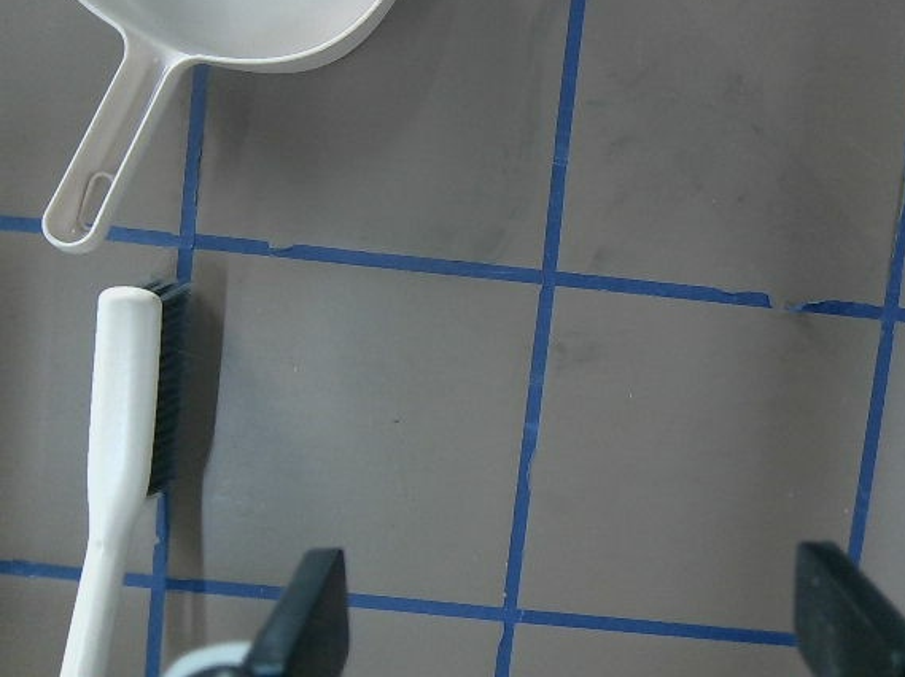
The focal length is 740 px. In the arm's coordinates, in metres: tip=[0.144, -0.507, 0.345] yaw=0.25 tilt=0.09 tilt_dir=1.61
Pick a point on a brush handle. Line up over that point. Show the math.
Brush handle: pixel (129, 320)
Spot straight below the gripper: (523, 375)
Offset right in the picture: about -0.237 m
Offset up in the picture: about 0.046 m
Picture right, in the arm's axes = (cos(yaw), sin(yaw)) = (cos(0.25), sin(0.25)) = (0.969, 0.247)
Picture up, in the arm's axes = (-sin(yaw), cos(yaw)) = (-0.247, 0.969)
Move = offset right * picture right + offset up * picture up = -0.237 * (0.969, 0.247) + 0.046 * (-0.247, 0.969) = (-0.241, -0.014) m
New position = tip + move = (0.144, -0.507) + (-0.241, -0.014) = (-0.097, -0.521) m
Length of the move = sqrt((-0.241)^2 + (-0.014)^2) = 0.241 m
Already lined up (within 0.02 m)? 0.241 >= 0.02, so no
